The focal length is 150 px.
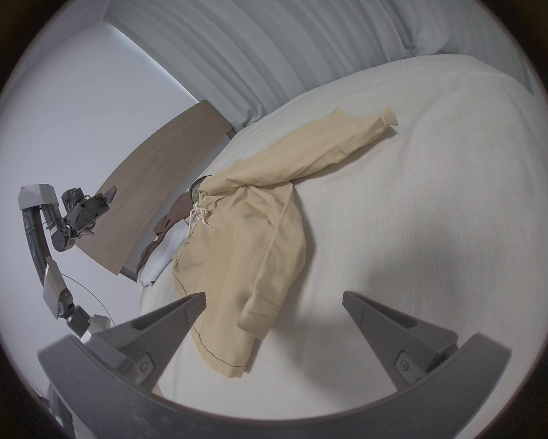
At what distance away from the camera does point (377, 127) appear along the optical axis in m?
0.139

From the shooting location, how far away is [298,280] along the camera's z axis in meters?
0.123

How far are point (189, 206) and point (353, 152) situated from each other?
505 millimetres

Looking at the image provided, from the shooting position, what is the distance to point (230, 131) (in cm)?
125.9

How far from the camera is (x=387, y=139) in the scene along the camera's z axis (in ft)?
0.480

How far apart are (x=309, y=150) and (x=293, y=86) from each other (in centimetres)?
110.2

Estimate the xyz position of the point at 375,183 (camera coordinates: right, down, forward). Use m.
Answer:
(0.103, -0.038, 0.129)

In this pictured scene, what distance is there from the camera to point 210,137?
1.107 meters

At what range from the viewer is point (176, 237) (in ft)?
1.340

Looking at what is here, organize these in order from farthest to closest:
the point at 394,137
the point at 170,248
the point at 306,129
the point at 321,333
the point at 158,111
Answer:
the point at 158,111
the point at 170,248
the point at 306,129
the point at 394,137
the point at 321,333

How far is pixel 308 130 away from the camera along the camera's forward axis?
297 mm

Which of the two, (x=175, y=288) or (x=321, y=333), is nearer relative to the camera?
(x=321, y=333)

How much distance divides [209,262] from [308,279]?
0.589ft

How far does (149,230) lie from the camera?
778 millimetres

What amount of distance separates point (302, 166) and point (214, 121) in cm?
138.4

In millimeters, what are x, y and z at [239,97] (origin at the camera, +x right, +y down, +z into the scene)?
(-276, -1021, 999)

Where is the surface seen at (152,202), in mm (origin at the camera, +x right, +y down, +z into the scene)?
(-779, -116, 790)

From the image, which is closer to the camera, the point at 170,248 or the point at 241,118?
the point at 170,248

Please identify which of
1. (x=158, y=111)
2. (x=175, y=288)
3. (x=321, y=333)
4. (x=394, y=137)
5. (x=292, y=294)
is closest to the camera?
(x=321, y=333)

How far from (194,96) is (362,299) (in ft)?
5.591

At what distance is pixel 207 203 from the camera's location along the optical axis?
363 millimetres

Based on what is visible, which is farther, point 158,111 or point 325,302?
point 158,111

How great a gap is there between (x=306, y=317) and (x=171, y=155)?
1.226m
